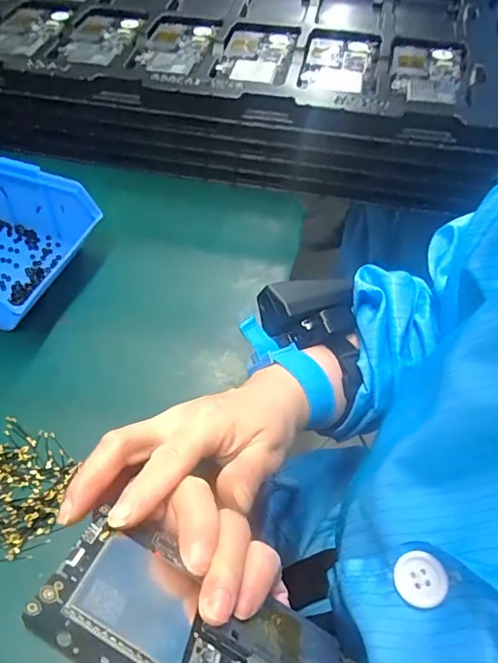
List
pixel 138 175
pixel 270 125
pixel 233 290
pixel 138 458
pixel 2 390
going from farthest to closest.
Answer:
pixel 138 175 → pixel 270 125 → pixel 233 290 → pixel 2 390 → pixel 138 458

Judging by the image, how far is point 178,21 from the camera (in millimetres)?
547

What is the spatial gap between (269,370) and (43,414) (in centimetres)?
16.2

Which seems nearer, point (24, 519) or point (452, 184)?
point (24, 519)

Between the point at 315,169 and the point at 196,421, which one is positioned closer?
the point at 196,421

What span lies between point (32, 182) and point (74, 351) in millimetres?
151

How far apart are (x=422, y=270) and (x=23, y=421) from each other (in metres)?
0.761

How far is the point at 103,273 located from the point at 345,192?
244 mm

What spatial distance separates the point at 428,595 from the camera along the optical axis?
18.2 cm

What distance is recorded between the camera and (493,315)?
20.8 centimetres

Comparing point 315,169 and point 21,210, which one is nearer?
point 21,210

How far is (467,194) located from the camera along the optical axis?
0.479 meters

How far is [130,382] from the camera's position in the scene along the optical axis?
13.78 inches

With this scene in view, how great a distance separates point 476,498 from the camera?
0.650 ft

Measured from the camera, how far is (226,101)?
0.448 metres

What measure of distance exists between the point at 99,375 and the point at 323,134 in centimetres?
29.0

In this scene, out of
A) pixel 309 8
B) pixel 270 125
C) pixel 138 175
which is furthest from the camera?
pixel 309 8

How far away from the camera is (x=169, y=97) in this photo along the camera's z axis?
448 mm

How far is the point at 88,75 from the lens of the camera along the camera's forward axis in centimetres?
45.3

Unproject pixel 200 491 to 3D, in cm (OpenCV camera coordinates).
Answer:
(-2.2, 6.9, 20.1)

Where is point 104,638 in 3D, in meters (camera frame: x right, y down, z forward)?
(-0.045, 0.096, 0.139)

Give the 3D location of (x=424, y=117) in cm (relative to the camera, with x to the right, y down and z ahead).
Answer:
(14.4, -17.8, 43.7)

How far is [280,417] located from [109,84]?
0.369 m
